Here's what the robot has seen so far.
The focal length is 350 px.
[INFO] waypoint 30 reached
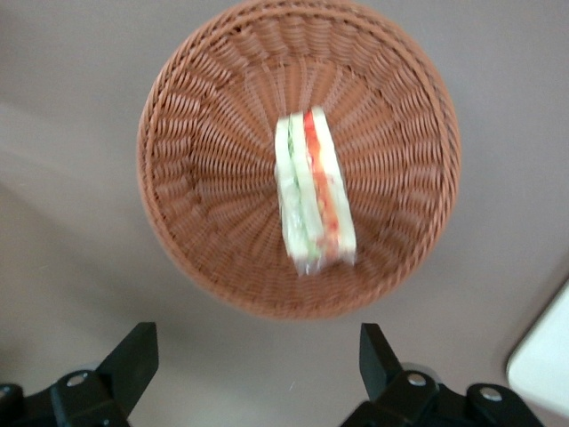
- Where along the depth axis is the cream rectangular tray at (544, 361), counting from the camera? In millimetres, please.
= 385
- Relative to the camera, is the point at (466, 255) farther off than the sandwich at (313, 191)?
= yes
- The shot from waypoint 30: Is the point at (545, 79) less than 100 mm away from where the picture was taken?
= no
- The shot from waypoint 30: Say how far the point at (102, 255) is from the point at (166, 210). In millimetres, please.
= 135
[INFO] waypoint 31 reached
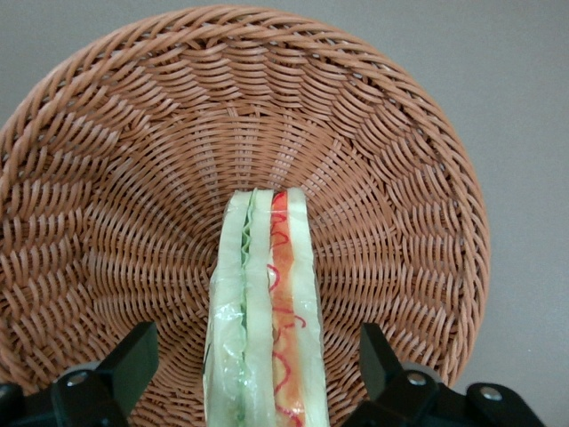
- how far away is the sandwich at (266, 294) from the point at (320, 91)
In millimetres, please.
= 119
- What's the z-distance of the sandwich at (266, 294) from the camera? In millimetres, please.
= 168
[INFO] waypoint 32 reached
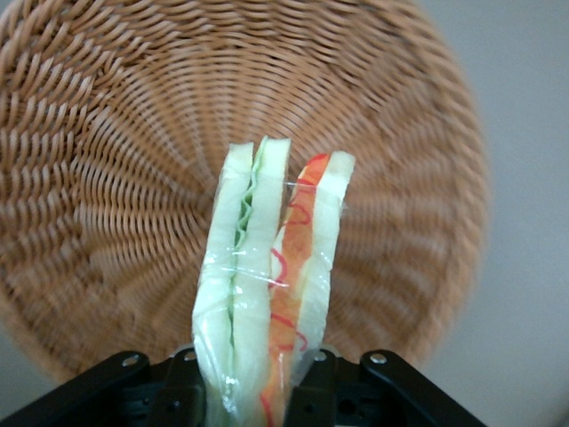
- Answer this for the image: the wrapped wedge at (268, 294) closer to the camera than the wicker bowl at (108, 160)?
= yes
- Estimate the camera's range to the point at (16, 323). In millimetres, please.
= 203
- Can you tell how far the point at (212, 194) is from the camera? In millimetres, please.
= 229
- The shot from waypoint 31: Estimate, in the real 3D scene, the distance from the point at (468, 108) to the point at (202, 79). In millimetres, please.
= 178
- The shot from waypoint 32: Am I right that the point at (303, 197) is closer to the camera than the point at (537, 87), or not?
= yes
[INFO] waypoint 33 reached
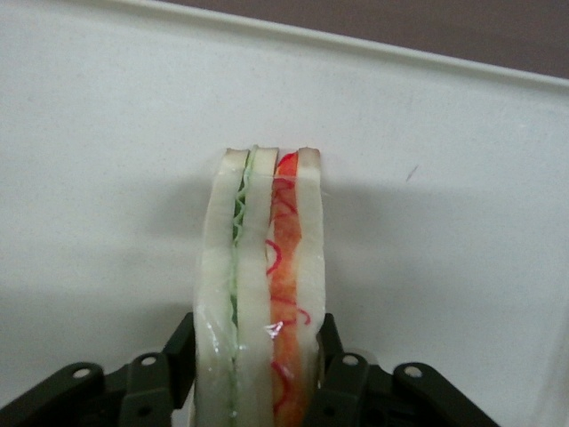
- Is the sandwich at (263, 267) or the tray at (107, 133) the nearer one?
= sandwich
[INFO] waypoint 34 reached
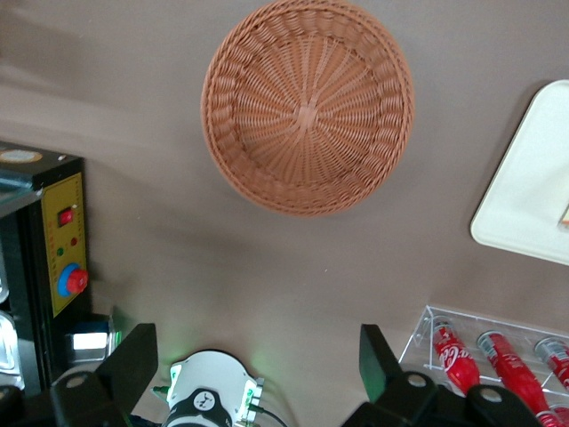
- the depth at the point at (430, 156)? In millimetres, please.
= 539
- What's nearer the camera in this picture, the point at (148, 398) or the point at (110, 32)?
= point at (110, 32)
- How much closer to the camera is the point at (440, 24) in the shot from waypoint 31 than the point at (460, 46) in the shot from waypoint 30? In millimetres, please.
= 89
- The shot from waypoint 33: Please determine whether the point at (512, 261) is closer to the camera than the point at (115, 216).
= no
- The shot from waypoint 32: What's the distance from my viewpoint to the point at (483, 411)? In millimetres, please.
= 273
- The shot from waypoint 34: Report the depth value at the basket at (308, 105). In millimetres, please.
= 510
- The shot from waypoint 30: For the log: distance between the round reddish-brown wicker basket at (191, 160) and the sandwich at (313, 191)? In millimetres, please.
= 158
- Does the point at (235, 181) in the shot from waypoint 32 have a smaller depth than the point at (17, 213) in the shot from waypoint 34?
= yes
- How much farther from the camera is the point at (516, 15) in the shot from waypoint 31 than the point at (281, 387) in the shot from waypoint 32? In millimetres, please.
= 117
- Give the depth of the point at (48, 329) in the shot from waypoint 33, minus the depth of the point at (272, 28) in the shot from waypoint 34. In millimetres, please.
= -275
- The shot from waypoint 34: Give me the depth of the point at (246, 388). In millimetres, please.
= 713
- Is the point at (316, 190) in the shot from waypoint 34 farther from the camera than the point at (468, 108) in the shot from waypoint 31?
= yes
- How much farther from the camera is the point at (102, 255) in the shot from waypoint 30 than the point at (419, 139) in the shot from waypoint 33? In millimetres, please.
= 233
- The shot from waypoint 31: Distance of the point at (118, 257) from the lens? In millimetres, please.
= 230
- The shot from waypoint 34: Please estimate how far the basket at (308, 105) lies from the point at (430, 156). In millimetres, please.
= 208
